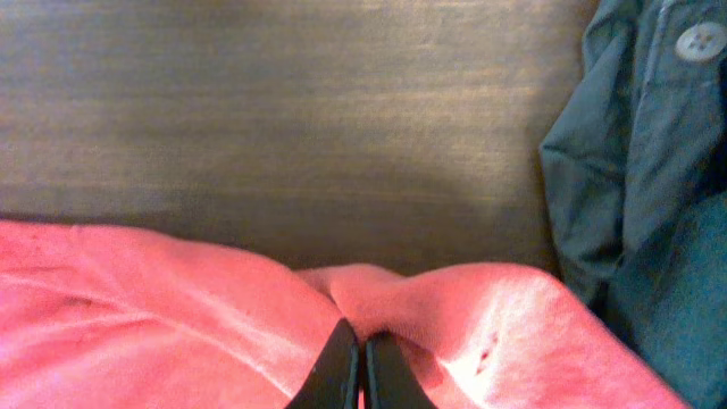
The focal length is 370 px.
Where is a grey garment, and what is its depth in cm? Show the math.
Location: (632, 140)
Edges: (560, 116), (704, 172)
Size in the image = √((704 − 560)² + (172 − 116)²) = 155 px
True size ≈ 6.5 cm
Distance from the camera = focal length × true size / size in the image = 370 × 6.5 / 155 = 15.5 cm
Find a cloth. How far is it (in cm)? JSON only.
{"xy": [155, 322], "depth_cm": 21.9}
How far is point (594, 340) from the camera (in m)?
0.131
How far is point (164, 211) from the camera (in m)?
0.235
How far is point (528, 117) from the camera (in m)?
0.201
